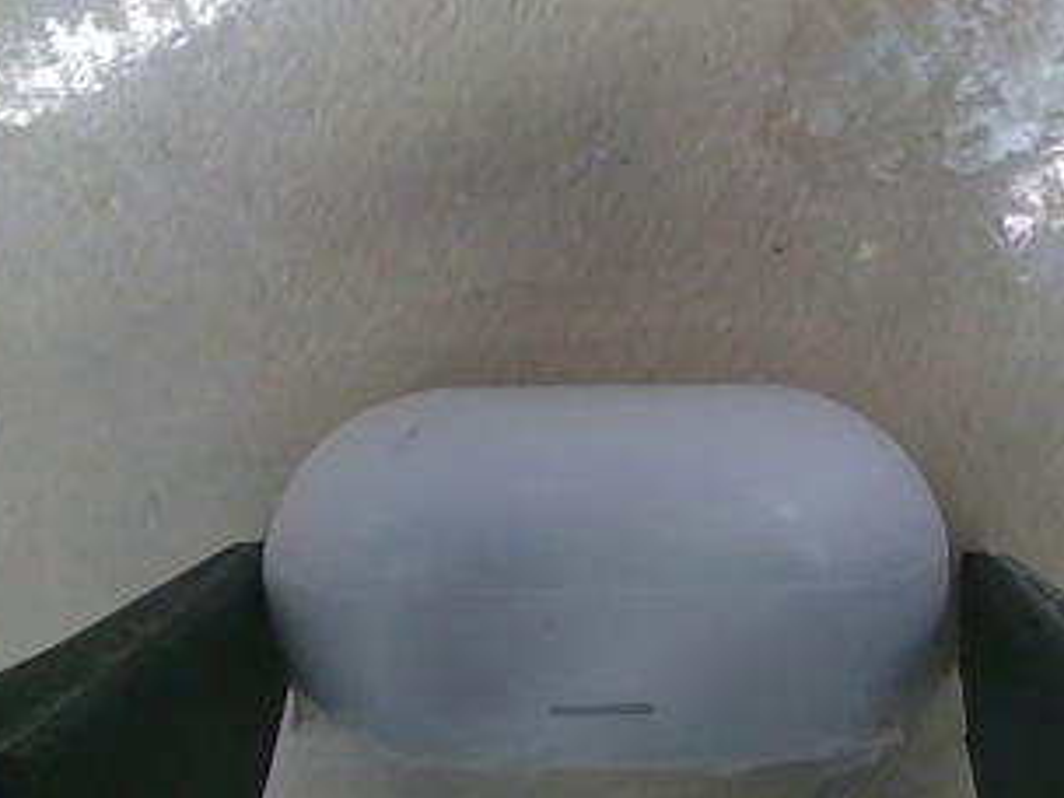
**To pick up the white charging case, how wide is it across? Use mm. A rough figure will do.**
36 millimeters

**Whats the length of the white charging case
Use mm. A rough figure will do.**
64 millimeters

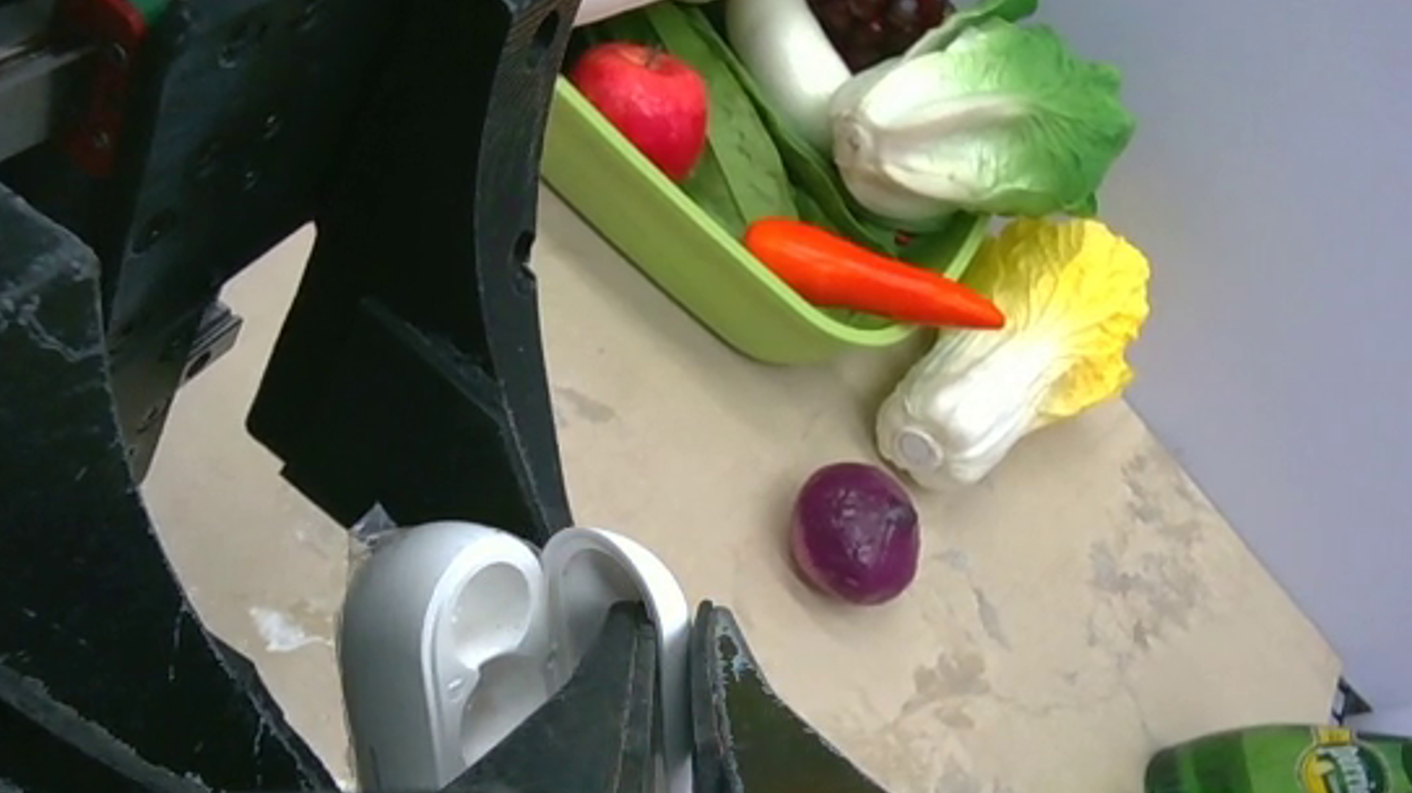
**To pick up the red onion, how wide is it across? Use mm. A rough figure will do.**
65 millimeters

